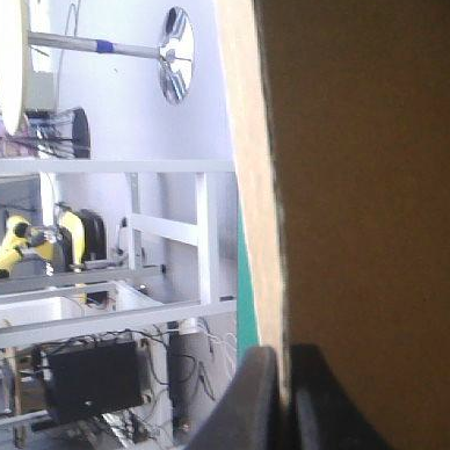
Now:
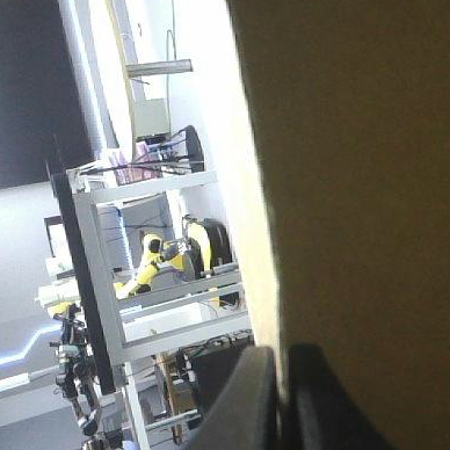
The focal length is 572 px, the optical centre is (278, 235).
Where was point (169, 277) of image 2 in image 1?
[32, 266]
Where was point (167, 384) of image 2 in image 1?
[15, 381]
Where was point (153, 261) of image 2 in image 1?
[17, 246]
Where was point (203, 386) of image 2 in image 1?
[59, 387]
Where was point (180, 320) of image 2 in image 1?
[38, 314]
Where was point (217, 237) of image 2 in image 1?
[93, 230]
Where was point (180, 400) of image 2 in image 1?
[27, 399]
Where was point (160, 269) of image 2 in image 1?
[24, 256]
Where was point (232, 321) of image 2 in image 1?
[99, 321]
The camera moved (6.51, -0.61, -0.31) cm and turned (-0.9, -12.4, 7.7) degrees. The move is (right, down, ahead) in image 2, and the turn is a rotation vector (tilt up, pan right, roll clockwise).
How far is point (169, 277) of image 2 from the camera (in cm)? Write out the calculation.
Match in image 1: (32, 266)
Lens distortion: small
Corrected for the turn = (32, 266) rotated by (0.9, 12.4, -7.7) degrees = (173, 278)
Disparity in x = 173 - 169 = 4 px, too small to triangulate
Depth ≈ 583.6 cm
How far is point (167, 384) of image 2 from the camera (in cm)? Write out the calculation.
Match in image 1: (15, 381)
Lens distortion: small
Corrected for the turn = (15, 381) rotated by (0.9, 12.4, -7.7) degrees = (173, 386)
Disparity in x = 173 - 167 = 6 px, too small to triangulate
Depth ≈ 480.6 cm
